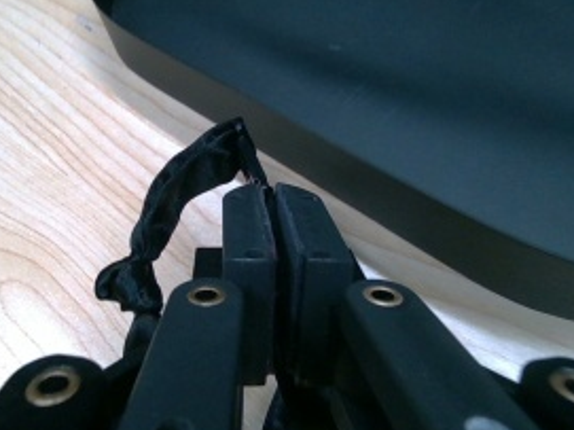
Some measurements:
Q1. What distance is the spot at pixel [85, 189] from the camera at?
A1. 16.7 cm

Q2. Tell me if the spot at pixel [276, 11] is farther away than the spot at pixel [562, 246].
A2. yes

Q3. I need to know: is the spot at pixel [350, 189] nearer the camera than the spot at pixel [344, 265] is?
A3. no

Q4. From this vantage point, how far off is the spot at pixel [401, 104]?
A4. 17.6 cm

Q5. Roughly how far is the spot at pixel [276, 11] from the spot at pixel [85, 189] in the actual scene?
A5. 11.7 cm

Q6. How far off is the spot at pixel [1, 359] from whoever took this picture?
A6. 13.6 cm

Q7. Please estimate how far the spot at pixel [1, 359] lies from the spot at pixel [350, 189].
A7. 12.3 cm

